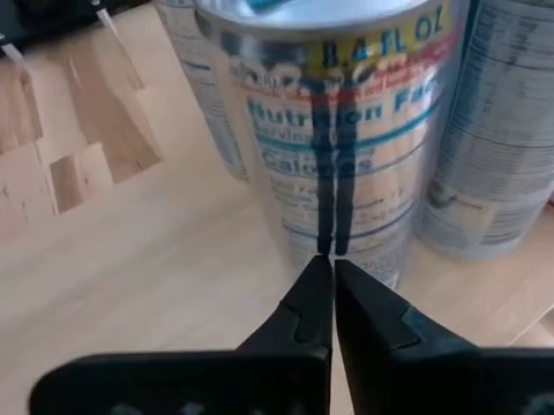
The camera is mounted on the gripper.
what is distance of point (118, 227) to the camera
[cm]

Close to 21.6 cm.

please estimate depth for point (547, 61)
[cm]

The camera is 8.4 cm from point (547, 61).

Which object, point (371, 123) or point (230, 280), has more distance to the camera?

I'd go with point (230, 280).

How far from the camera would you say point (13, 327) is in cm?

It's roughly 19.1 cm from the lens.

quick check: point (211, 209) or point (525, 97) closer to cam?

Point (525, 97), by the look of it.

dist point (118, 227) to point (525, 97) in cm?

approx 20.1 cm

